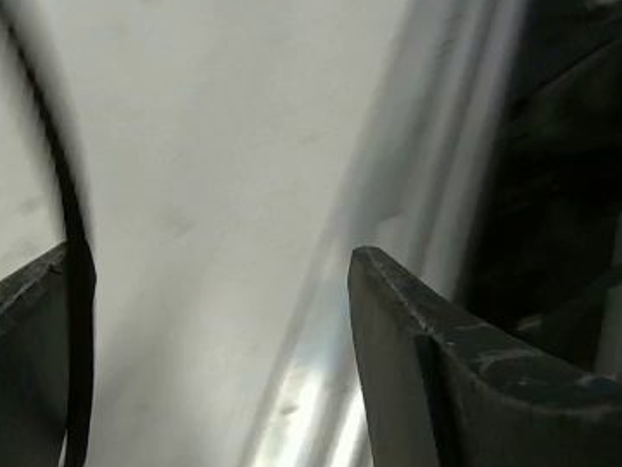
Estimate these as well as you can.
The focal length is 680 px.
| distance from the point at (x=548, y=256) to the point at (x=216, y=298) (millimeters) | 144 |
| 3D dist the point at (x=590, y=322) to the point at (x=375, y=398) (millimeters) | 210 |
| closer one (the point at (x=621, y=203), the point at (x=375, y=398)) | point at (x=375, y=398) |
| sensor-to-point at (x=555, y=396) distance (millimeters) | 71 |
| further back: the point at (x=548, y=256) or the point at (x=216, y=298) | point at (x=548, y=256) |
| farther from camera (the point at (x=590, y=322) vs the point at (x=97, y=351)) | point at (x=590, y=322) |
